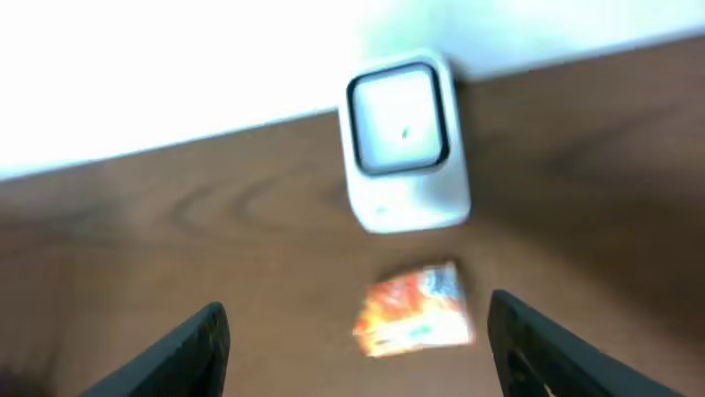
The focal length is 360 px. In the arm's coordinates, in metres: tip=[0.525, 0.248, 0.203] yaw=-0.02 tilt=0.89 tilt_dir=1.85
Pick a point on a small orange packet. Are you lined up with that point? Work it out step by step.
Small orange packet: at (415, 311)
Going straight down, the gripper lands at: (442, 345)
Error right in the picture ≈ -0.017 m
Error up in the picture ≈ 0.025 m
Picture right, in the arm's axes = (cos(yaw), sin(yaw)) = (cos(-0.02), sin(-0.02)) = (1.000, -0.020)
Picture up, in the arm's axes = (-sin(yaw), cos(yaw)) = (0.020, 1.000)
Move = error right × picture right + error up × picture up = -0.017 × (1.000, -0.020) + 0.025 × (0.020, 1.000) = (-0.017, 0.025) m
New position = tip + move = (0.525, 0.248) + (-0.017, 0.025) = (0.508, 0.273) m
Distance to move = √((-0.017)² + 0.025²) = 0.030 m
Lined up (within 0.02 m)? 0.030 ≥ 0.02, so no
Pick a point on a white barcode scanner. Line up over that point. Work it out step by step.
White barcode scanner: at (407, 140)
Going straight down, the gripper lands at: (442, 345)
Error right in the picture ≈ -0.005 m
Error up in the picture ≈ 0.143 m
Picture right, in the arm's axes = (cos(yaw), sin(yaw)) = (cos(-0.02), sin(-0.02)) = (1.000, -0.020)
Picture up, in the arm's axes = (-sin(yaw), cos(yaw)) = (0.020, 1.000)
Move = error right × picture right + error up × picture up = -0.005 × (1.000, -0.020) + 0.143 × (0.020, 1.000) = (-0.002, 0.143) m
New position = tip + move = (0.525, 0.248) + (-0.002, 0.143) = (0.523, 0.391) m
Distance to move = √((-0.002)² + 0.143²) = 0.143 m
Already lined up (within 0.02 m)? 0.143 ≥ 0.02, so no
